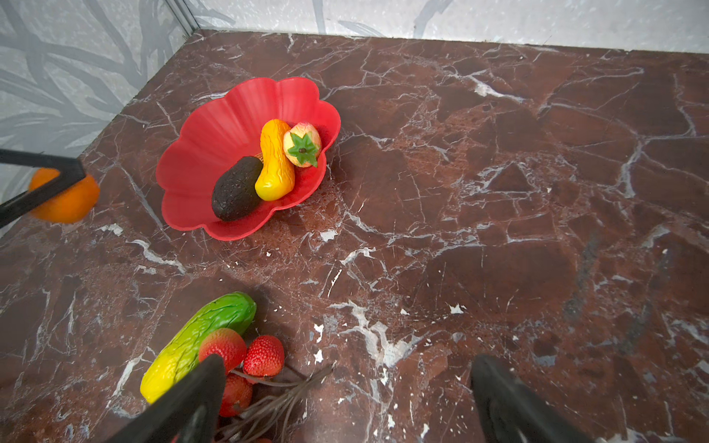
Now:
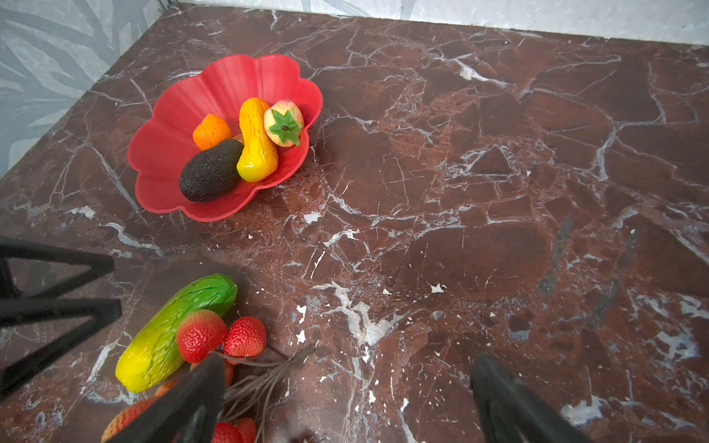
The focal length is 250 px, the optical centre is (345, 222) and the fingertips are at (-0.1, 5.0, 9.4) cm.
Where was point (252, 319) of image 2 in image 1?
[270, 338]
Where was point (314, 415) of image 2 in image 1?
[332, 438]
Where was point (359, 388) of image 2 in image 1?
[378, 412]
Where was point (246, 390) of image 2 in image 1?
[265, 410]
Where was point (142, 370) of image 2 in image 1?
[165, 387]
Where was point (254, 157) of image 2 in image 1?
[272, 178]
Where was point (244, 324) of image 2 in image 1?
[263, 343]
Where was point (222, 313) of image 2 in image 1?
[242, 331]
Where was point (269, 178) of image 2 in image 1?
[286, 198]
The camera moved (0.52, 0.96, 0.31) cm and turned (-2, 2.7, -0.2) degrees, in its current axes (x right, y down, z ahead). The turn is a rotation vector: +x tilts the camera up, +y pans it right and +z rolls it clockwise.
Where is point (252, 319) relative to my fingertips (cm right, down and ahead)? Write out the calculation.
Same point in image 1: (270, 338)
Lens distortion: small, but non-square pixels can throw off triangulation
Estimated depth: about 24.2 cm
Right of the camera: about -9.1 cm
Down from the camera: about 8.8 cm
From the fingertips = (right, down, depth) - fingertips = (-9.1, 8.8, 24.2) - (-0.1, 5.0, 9.4) = (-9.0, 3.8, 14.8) cm
Would closing now pinch that exact spot? no
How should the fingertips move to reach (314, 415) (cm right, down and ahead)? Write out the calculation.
Same point in image 1: (332, 438)
Lens distortion: small
Without the rotation = (332, 438) rotated by (2, -2.7, 0.2) degrees = (320, 424)
Parallax in y = 424 - 415 = 9 px, too small to triangulate
Estimated depth: about 22.3 cm
Right of the camera: about -2.8 cm
Down from the camera: about 16.1 cm
From the fingertips = (right, down, depth) - fingertips = (-2.8, 16.1, 22.3) - (-0.1, 5.0, 9.4) = (-2.7, 11.1, 12.9) cm
Would closing now pinch that exact spot? no
